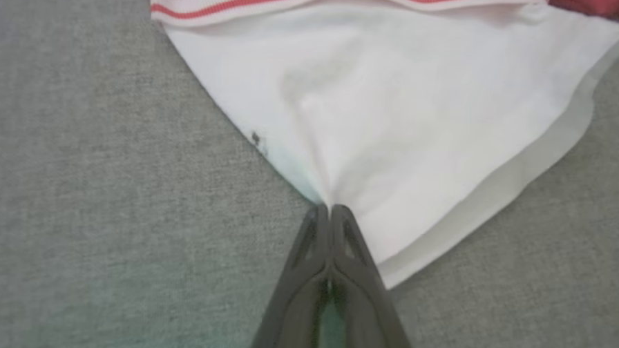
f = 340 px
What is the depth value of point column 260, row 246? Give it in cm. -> 10.2
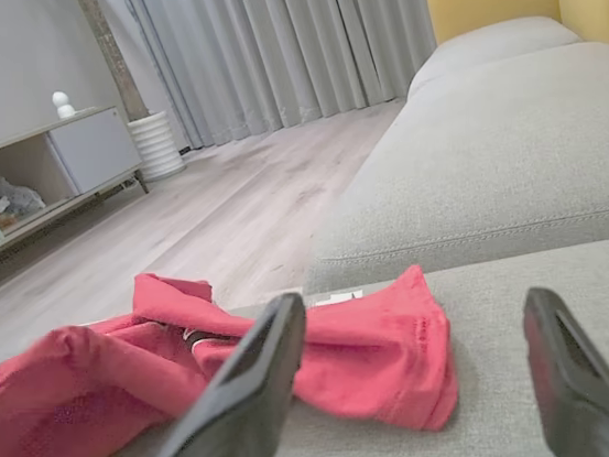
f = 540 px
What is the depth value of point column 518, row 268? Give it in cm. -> 35.5
